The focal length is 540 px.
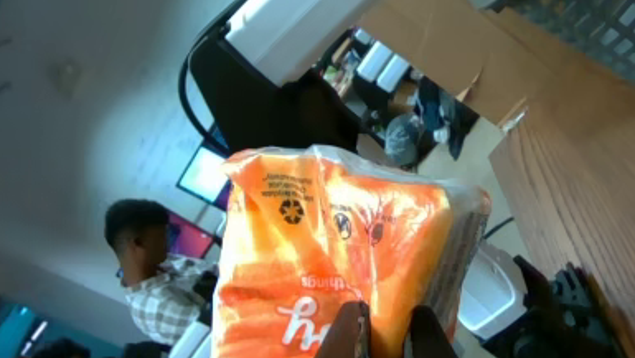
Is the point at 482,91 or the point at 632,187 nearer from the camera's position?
the point at 632,187

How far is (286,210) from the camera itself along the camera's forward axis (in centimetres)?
11.3

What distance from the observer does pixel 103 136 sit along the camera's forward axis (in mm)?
4448

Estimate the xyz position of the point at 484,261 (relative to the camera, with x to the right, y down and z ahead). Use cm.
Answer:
(14.2, 7.0, 44.4)

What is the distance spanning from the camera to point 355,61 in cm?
152.8

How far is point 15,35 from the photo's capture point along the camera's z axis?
13.737 ft

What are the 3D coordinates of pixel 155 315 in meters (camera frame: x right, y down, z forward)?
(-0.550, 0.472, 2.007)

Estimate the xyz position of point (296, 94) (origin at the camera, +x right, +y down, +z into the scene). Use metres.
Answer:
(-0.014, -0.059, 0.376)

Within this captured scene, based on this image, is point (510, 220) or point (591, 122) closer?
point (591, 122)

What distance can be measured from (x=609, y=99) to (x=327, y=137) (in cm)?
54.4

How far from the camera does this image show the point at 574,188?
0.692 meters

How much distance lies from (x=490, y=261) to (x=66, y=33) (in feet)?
14.251

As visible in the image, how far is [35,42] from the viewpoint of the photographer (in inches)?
164.94

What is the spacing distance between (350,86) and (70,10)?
10.860 ft

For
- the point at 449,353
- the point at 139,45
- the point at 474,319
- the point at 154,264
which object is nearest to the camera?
the point at 449,353

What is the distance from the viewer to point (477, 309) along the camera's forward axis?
46.4 centimetres

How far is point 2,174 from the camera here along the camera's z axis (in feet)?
15.216

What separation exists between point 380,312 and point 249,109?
294 mm

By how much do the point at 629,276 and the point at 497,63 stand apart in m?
0.461

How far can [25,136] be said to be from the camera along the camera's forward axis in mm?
4496

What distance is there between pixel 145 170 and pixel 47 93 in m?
0.919

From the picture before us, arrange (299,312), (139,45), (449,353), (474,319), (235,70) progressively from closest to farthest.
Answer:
1. (449,353)
2. (299,312)
3. (235,70)
4. (474,319)
5. (139,45)

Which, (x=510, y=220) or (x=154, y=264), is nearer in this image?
(x=510, y=220)
